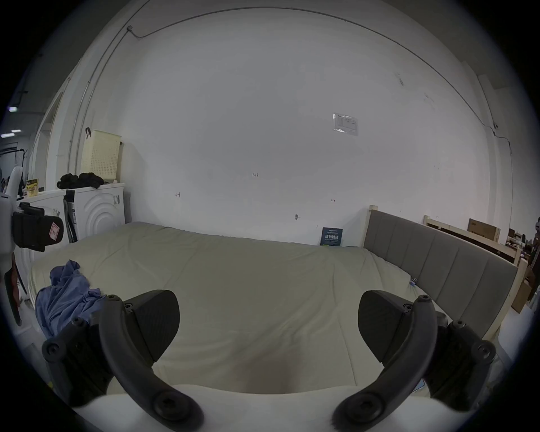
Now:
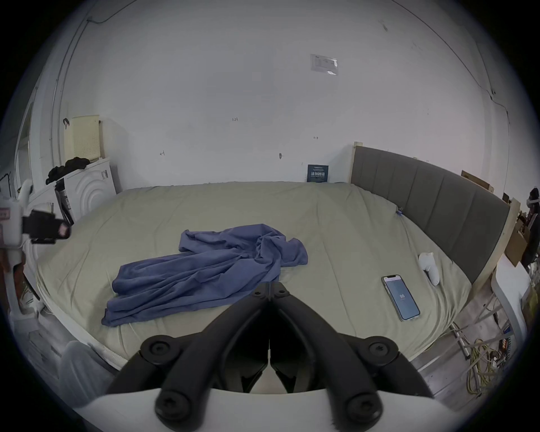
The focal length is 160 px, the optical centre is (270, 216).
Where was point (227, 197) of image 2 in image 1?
[241, 258]
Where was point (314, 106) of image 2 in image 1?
[333, 168]
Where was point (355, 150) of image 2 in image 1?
[371, 214]
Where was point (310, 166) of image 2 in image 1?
[324, 229]
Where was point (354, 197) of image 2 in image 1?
[368, 266]
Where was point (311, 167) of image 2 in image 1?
[325, 230]
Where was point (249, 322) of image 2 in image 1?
on the gripper
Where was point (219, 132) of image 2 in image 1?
[238, 185]
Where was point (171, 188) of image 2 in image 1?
[182, 233]
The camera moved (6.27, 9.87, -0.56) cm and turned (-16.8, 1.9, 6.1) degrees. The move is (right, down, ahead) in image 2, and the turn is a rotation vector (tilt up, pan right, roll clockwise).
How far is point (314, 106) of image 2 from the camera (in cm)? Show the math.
In image 1: (333, 168)
Lens distortion: too large to triangulate
Depth by eye ~ 99.9 cm
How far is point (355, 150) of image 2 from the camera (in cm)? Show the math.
In image 1: (371, 214)
Lens distortion: too large to triangulate
Depth by eye ~ 106.0 cm
